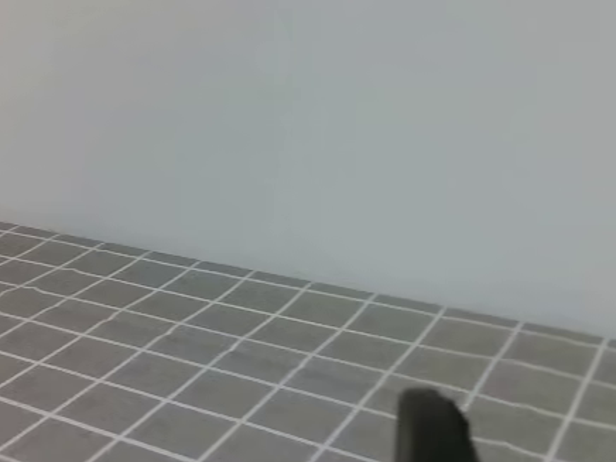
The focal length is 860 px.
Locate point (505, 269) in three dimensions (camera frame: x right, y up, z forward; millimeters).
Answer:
(122, -24, 544)

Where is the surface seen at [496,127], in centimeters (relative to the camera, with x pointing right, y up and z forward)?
(11.0, 6.0, 51.9)

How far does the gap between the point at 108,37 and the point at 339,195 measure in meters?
0.207

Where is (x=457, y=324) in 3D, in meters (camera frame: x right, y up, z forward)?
(0.093, -0.058, 0.541)

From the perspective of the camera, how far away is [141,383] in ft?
1.544

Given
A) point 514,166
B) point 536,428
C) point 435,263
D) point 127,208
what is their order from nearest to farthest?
point 536,428, point 514,166, point 435,263, point 127,208

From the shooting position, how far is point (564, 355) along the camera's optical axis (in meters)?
0.502

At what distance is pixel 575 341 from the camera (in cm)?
52.0

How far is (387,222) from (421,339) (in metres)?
0.089

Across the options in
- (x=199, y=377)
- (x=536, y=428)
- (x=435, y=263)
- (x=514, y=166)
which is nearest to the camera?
(x=536, y=428)

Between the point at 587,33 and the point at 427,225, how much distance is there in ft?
0.482

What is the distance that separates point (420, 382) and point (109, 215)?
31.6cm

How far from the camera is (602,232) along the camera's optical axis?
0.511 m

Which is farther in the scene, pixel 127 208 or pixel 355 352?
pixel 127 208

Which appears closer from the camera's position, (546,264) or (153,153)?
(546,264)

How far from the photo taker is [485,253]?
547 mm

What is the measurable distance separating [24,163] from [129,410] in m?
0.331

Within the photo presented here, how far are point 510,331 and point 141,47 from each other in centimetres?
31.8

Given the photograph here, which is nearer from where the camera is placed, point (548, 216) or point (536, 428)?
point (536, 428)

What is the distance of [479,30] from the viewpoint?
0.505 meters

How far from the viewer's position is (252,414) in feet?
1.440

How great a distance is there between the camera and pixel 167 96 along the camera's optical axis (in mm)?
616

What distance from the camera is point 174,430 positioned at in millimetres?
426
